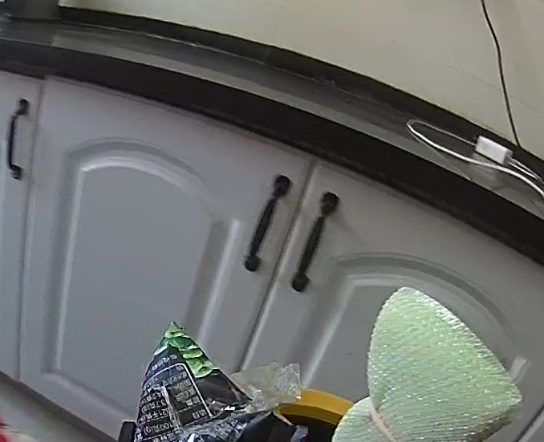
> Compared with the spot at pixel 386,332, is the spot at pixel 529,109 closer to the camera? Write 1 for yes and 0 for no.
0
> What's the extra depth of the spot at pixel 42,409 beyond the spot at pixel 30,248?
The range offset of the spot at pixel 42,409 beyond the spot at pixel 30,248 is 6.4 in.
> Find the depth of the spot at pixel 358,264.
The spot at pixel 358,264 lies at roughly 22.4 in from the camera.
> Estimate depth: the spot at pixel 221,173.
Seen from the camera, the spot at pixel 221,173 lies at a depth of 23.3 in.
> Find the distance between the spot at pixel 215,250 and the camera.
The spot at pixel 215,250 is at a depth of 24.5 in.
